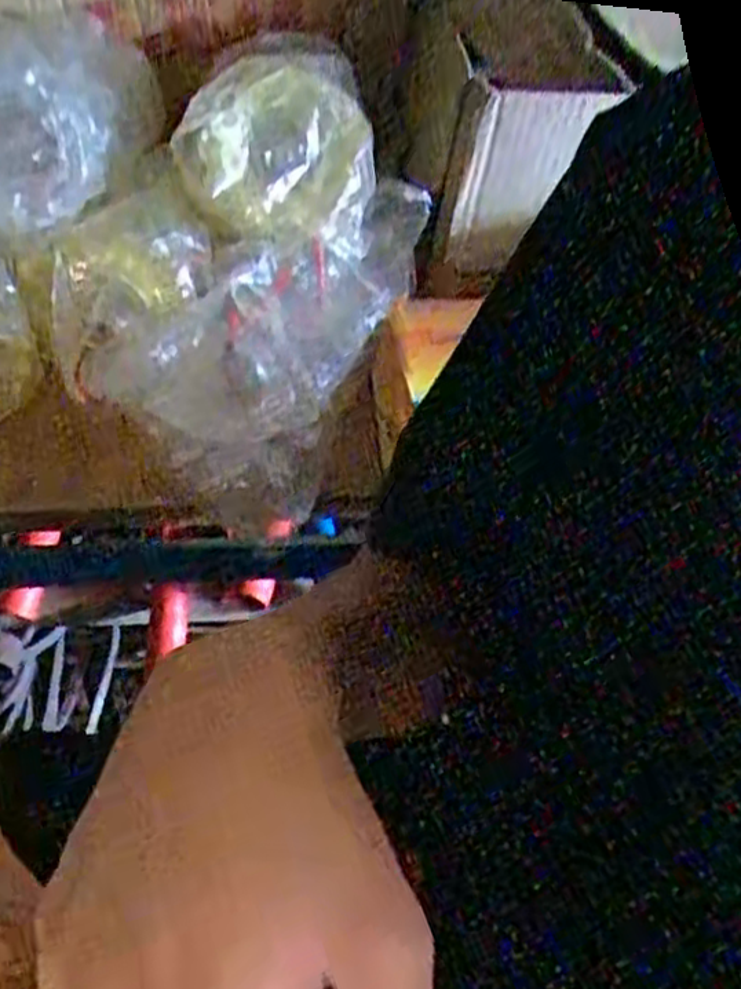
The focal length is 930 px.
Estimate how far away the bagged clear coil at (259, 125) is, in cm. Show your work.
Edge pixels: (170, 138), (373, 138)
Physical size: about 11.0 cm
Apparent size = 373 - 170 = 203 px
Distance from the camera = focal length * physical size / apparent size = 930 * 11.0 / 203 = 50.4 cm
